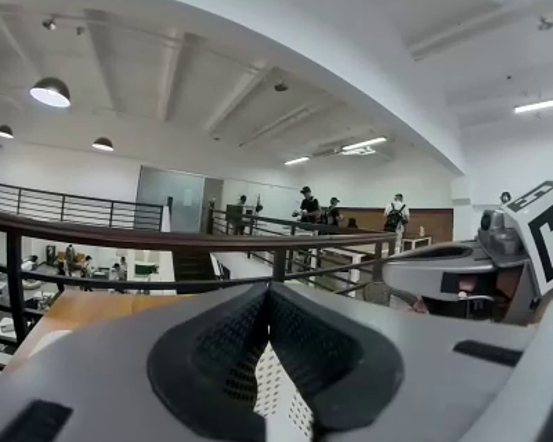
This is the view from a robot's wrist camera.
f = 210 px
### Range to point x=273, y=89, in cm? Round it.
353

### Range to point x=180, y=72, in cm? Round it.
316

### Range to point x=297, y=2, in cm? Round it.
108

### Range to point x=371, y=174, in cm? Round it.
527

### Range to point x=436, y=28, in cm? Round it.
164

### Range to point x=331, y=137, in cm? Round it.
532

